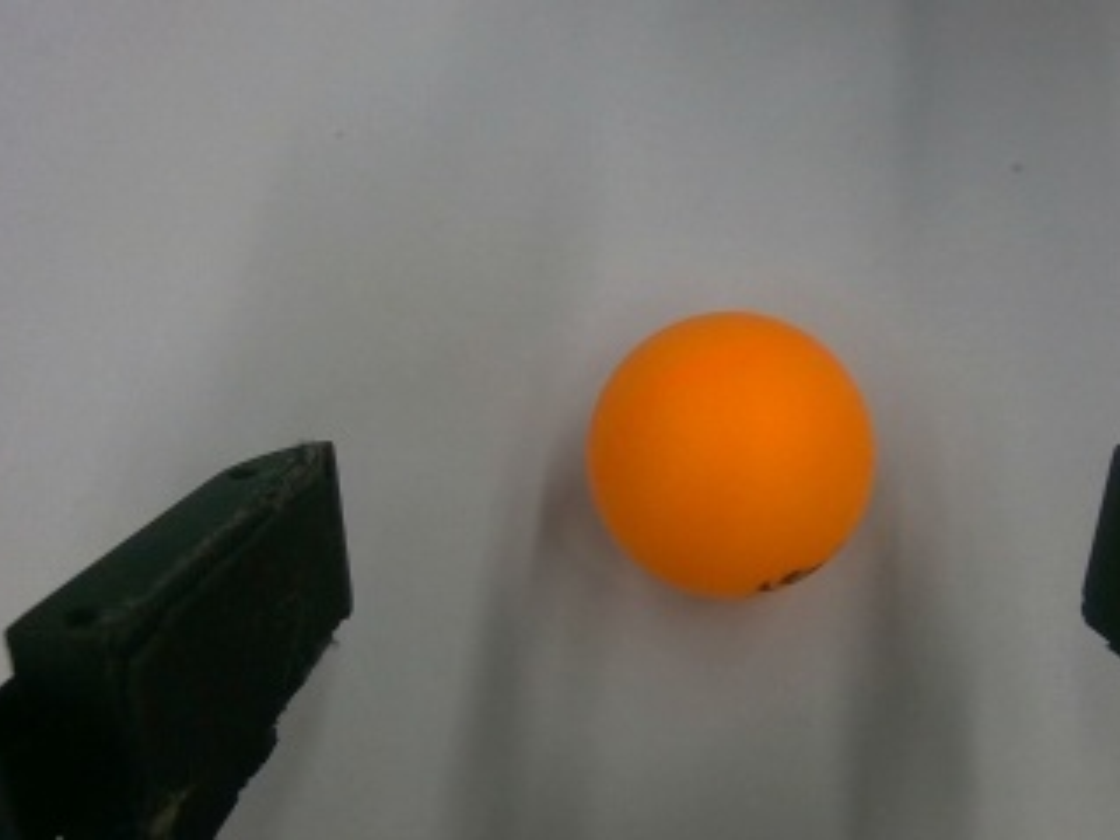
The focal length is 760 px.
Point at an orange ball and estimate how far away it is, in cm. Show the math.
Position in the image: (733, 428)
Opposite edges: (589, 455), (873, 455)
Apparent size = 873 - 589 = 284 px
True size: about 3.8 cm
Depth = focal length * true size / apparent size = 760 * 3.8 / 284 = 10.2 cm
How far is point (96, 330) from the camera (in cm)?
14.7
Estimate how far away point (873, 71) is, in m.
0.158
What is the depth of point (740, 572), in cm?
9.7
